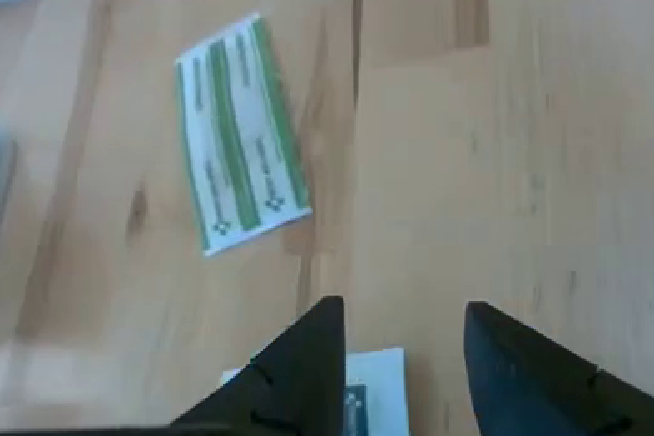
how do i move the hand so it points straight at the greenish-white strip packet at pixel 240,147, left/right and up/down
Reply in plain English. The in-plane displacement between the gripper axis and the greenish-white strip packet at pixel 240,147 amounts to 5.2cm left and 1.8cm up.
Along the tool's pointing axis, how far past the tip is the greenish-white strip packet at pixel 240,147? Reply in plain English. The fingertips would draw level with the greenish-white strip packet at pixel 240,147 after a forward move of 8.8cm.
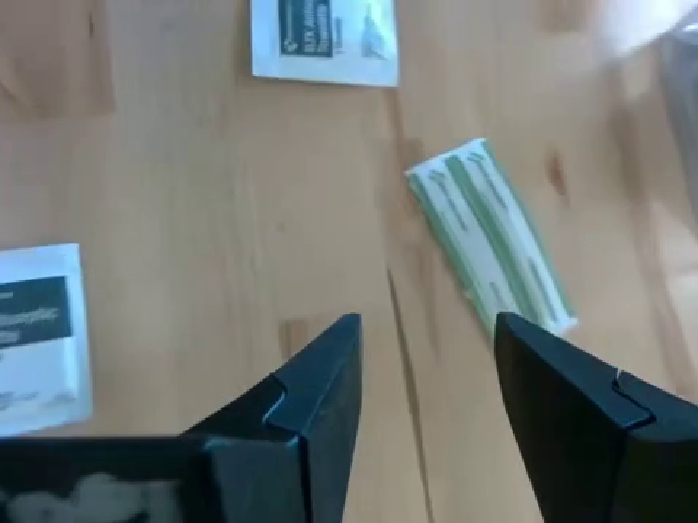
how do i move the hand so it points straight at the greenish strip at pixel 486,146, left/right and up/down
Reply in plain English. The in-plane displacement between the gripper axis and the greenish strip at pixel 486,146 amounts to 2.8cm right and 3.0cm up.
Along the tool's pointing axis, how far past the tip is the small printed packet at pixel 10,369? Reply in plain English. The fingertips would draw level with the small printed packet at pixel 10,369 after a forward move of 2.7cm.
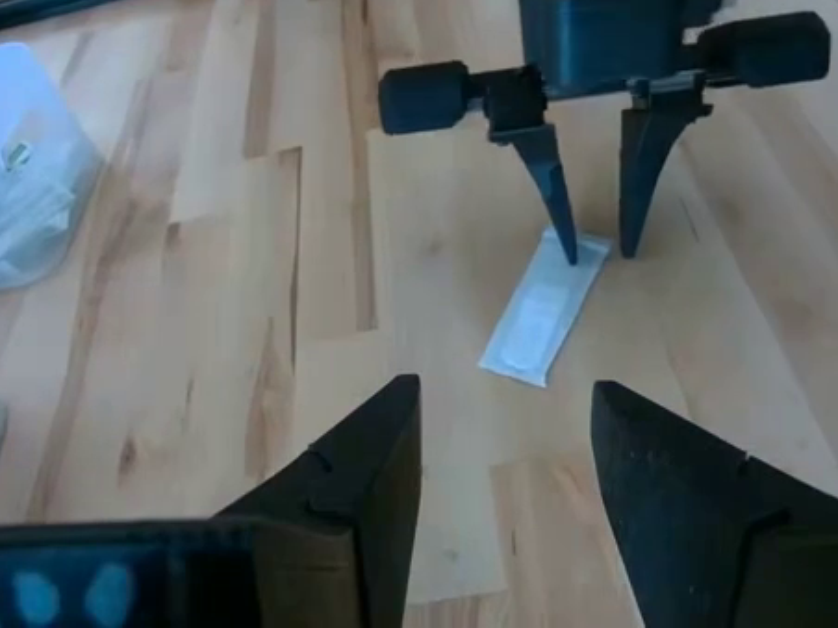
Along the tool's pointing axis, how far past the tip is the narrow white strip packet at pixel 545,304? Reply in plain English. The fingertips would draw level with the narrow white strip packet at pixel 545,304 after a forward move of 17.6cm.
